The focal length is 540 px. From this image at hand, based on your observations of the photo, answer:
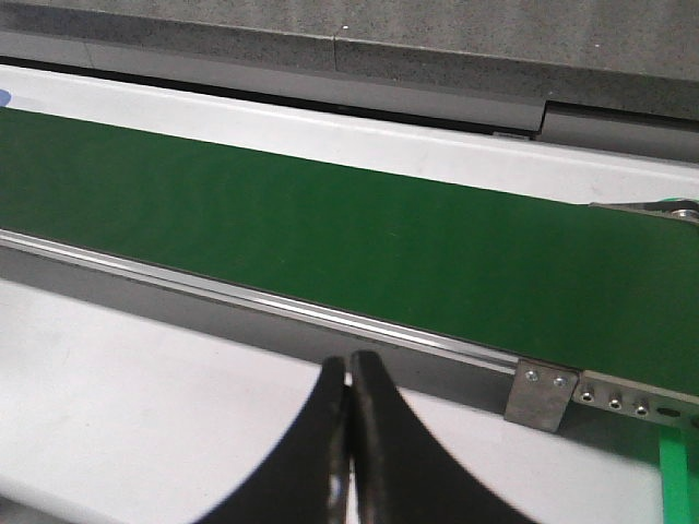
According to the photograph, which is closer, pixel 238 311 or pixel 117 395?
pixel 117 395

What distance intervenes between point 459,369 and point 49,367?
0.30 meters

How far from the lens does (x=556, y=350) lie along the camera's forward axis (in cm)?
31.2

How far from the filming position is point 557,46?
0.53 m

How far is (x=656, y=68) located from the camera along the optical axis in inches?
19.20

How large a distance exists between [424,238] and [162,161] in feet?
0.77

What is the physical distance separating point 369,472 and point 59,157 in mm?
486

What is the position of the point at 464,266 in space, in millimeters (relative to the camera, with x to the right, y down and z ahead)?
(80, 12, 361)

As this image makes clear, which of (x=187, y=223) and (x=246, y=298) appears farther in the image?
(x=187, y=223)

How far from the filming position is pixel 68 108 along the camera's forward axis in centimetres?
66.1

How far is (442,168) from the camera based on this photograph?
551 millimetres

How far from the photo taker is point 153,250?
38.4cm

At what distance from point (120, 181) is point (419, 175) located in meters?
0.28

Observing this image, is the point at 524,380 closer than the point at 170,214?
Yes

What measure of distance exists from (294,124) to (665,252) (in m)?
0.40

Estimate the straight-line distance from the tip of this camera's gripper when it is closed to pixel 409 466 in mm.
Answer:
45

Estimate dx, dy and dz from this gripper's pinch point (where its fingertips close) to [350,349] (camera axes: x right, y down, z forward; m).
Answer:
(0.000, 0.040, 0.269)

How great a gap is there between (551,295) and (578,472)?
108 millimetres

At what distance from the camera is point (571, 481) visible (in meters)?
0.33

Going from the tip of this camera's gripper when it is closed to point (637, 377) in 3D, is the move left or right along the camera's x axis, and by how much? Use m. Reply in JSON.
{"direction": "right", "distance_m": 0.157}

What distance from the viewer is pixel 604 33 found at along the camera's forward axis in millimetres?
542

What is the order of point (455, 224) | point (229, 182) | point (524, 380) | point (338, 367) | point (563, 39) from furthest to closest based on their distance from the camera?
point (563, 39) → point (229, 182) → point (455, 224) → point (524, 380) → point (338, 367)

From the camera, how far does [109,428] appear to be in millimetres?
360

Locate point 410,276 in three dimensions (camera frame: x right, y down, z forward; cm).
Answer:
(4.3, 1.8, 35.7)

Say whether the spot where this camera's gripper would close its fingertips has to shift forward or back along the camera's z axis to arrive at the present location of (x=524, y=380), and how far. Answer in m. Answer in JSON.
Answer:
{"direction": "forward", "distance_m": 0.202}

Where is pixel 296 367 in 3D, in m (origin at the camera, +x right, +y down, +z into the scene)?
(-0.036, 0.086, 0.390)

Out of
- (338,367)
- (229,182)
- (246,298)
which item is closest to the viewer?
(338,367)
